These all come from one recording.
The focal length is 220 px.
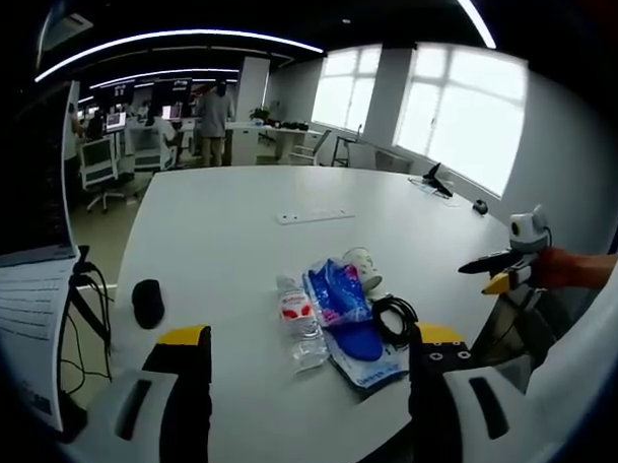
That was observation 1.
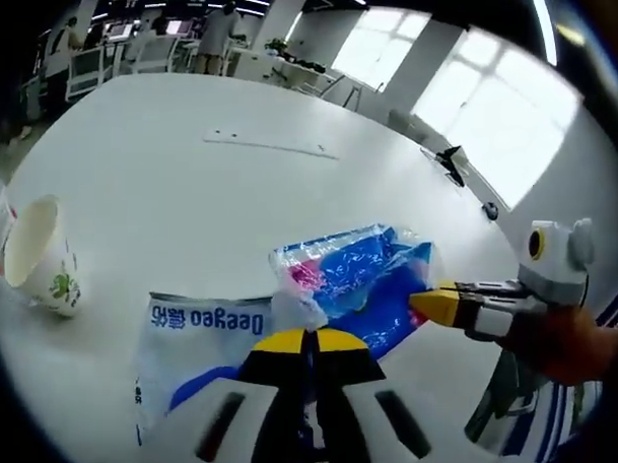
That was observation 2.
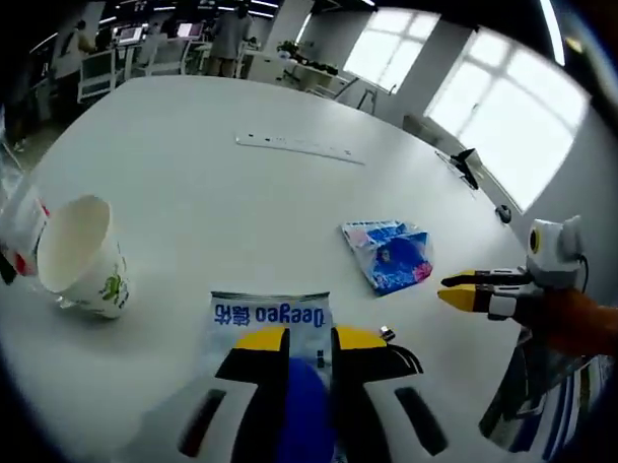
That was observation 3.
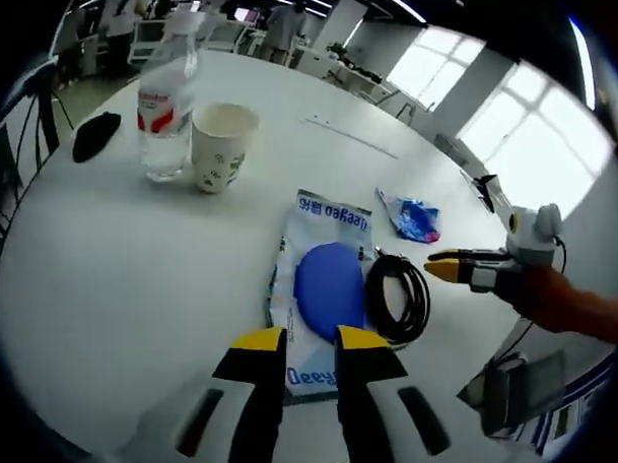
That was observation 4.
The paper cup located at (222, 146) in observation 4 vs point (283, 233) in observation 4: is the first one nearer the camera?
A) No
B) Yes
B

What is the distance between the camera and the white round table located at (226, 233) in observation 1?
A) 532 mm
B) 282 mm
A

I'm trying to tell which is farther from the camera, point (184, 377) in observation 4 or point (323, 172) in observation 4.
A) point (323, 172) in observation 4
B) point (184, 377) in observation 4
A

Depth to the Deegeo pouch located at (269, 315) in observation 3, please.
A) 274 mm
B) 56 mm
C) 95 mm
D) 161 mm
D

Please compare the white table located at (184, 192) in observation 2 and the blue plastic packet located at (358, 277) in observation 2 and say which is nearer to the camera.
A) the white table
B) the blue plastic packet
B

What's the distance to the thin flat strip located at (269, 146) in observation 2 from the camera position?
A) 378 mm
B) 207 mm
A

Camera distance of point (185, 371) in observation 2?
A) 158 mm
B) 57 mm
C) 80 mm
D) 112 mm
D

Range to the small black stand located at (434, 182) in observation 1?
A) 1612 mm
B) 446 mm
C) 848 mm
A

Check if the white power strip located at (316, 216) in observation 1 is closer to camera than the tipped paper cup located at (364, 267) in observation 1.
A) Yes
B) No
B

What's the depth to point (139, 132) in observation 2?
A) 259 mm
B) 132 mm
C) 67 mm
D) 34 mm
A

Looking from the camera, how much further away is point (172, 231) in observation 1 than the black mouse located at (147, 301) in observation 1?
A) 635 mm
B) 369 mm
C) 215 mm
C

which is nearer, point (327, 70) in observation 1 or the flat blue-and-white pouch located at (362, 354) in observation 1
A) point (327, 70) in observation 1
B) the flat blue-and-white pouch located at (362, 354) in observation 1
B

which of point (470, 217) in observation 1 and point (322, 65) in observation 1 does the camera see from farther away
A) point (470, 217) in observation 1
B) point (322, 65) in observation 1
B

